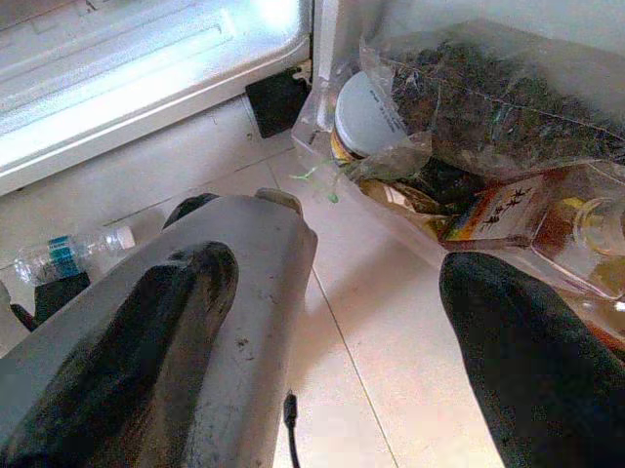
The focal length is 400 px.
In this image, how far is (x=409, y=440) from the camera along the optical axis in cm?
53.0

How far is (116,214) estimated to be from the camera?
55.2 cm

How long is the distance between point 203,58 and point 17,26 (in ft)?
0.653

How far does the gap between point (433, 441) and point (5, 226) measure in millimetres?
662

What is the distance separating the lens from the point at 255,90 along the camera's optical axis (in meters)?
0.528

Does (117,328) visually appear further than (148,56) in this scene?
No

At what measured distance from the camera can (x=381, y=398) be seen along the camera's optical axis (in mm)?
536

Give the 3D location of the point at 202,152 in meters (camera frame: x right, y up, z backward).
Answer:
(-0.154, 0.107, -0.551)

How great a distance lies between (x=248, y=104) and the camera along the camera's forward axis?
54.3 cm

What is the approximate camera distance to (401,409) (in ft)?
1.747

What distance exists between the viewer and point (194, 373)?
80mm

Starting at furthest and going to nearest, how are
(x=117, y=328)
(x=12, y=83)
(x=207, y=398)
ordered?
(x=12, y=83) → (x=207, y=398) → (x=117, y=328)

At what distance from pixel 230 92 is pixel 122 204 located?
217mm

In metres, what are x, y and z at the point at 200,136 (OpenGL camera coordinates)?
(-0.156, 0.130, -0.549)

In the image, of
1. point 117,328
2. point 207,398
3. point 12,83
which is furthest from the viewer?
point 12,83

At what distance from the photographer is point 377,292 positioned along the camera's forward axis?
0.546 m

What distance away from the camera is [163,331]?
67 millimetres

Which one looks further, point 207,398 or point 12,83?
point 12,83

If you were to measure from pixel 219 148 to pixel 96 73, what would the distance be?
168mm

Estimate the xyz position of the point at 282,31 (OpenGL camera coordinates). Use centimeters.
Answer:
(-3.8, 24.8, -49.3)

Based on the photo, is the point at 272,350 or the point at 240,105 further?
the point at 240,105

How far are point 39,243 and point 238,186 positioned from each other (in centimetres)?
29.0

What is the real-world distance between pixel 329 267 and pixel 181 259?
47.1cm
